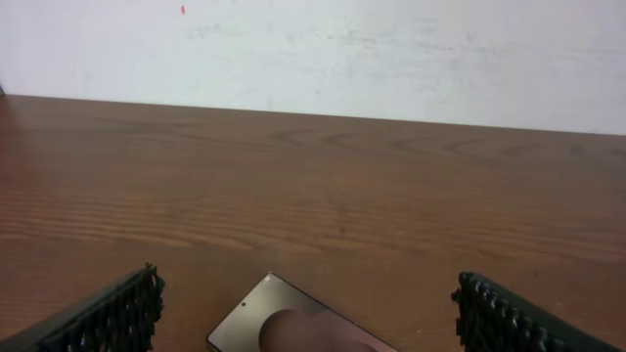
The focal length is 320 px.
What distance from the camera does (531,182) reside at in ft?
1.540

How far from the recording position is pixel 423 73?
0.578m

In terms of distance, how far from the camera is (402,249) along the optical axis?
33.5 centimetres

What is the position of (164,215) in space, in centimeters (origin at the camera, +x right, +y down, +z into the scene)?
(-16.6, 4.3, 34.8)

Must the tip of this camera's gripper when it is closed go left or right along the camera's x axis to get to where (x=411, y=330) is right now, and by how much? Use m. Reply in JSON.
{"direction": "right", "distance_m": 0.079}

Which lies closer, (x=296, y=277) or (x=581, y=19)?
(x=296, y=277)

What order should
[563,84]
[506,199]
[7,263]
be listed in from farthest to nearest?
[563,84]
[506,199]
[7,263]

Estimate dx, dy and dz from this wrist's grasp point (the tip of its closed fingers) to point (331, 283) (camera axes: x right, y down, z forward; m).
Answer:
(0.015, 0.064, 0.196)

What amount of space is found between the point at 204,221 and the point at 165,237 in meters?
0.042

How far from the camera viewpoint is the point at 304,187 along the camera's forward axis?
41.3 cm

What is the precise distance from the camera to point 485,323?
0.083m

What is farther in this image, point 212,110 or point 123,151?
point 212,110

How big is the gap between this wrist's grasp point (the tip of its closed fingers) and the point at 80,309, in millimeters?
57

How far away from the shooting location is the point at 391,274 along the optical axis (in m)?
0.306

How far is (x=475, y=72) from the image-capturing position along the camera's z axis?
0.580 m

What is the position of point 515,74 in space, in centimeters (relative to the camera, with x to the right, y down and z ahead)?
(37.1, -18.9, 58.5)

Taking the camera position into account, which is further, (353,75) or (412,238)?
(353,75)

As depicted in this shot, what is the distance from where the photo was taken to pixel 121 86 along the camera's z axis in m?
0.574

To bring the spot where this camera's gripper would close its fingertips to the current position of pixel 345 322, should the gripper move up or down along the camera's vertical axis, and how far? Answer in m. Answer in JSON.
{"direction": "down", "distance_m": 0.084}

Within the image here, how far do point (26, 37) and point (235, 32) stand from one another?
0.349 m

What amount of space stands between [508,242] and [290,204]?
0.252 m

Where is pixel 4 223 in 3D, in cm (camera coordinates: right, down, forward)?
(-31.6, 4.8, 31.9)

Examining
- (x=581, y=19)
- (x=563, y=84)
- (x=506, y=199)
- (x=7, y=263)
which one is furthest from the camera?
(x=563, y=84)

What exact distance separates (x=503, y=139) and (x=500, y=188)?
0.187 metres

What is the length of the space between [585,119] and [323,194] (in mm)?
606

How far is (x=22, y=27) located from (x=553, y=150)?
0.936m

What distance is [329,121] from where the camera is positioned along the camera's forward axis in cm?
59.3
